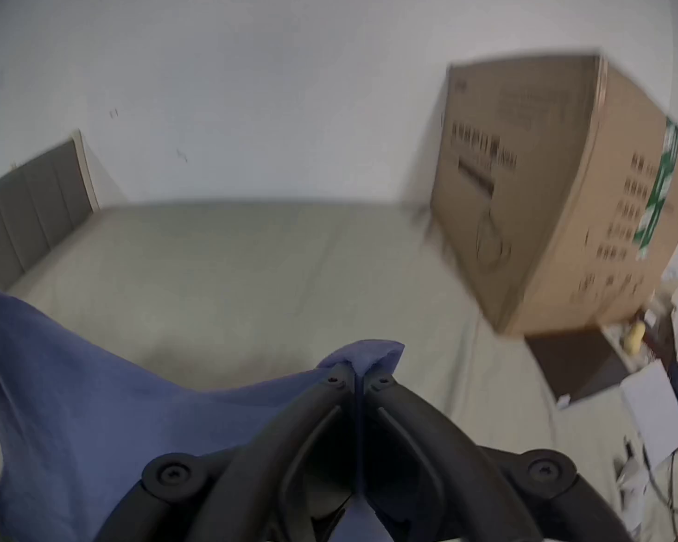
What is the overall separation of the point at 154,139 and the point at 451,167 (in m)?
1.064

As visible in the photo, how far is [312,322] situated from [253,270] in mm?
202

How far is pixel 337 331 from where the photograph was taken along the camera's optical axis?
0.449 meters

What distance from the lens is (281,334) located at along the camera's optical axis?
17.23 inches

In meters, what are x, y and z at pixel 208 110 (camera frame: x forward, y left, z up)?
(0.722, 0.456, 0.534)

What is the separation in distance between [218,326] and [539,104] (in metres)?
0.667

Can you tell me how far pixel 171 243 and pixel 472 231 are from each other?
2.614ft

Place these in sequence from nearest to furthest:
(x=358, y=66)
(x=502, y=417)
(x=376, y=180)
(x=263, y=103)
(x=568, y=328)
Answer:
(x=502, y=417) < (x=568, y=328) < (x=358, y=66) < (x=263, y=103) < (x=376, y=180)

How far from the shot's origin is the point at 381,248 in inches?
25.90

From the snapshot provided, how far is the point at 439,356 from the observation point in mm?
405

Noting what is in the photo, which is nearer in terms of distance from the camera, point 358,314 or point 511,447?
point 511,447

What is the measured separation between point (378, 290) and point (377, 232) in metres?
0.244

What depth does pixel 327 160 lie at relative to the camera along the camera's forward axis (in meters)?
0.840

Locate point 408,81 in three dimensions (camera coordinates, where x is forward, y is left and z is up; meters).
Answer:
(0.664, -0.208, 0.590)

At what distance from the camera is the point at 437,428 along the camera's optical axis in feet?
0.205

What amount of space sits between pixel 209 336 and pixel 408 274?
0.428m

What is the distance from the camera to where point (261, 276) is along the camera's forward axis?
0.558m

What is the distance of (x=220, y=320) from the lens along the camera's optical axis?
453 mm

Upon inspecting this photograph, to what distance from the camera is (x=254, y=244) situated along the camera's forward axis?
0.659 m

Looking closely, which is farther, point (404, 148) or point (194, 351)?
point (404, 148)

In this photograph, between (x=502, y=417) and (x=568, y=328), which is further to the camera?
(x=568, y=328)

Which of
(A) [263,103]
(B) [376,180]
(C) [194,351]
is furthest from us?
(B) [376,180]

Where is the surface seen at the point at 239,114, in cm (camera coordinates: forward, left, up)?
(73.8, 33.8, 51.1)
